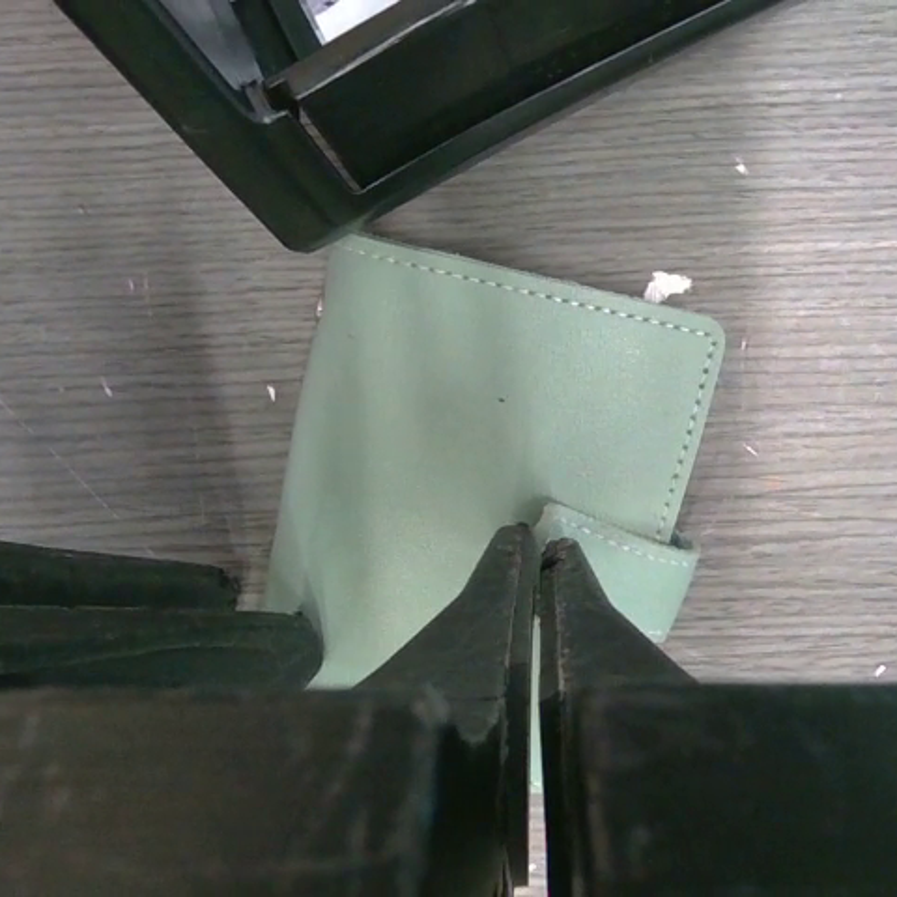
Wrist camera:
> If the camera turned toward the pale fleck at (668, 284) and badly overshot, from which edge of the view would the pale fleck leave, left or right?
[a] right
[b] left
[b] left
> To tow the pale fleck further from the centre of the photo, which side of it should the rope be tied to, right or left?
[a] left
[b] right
[b] right
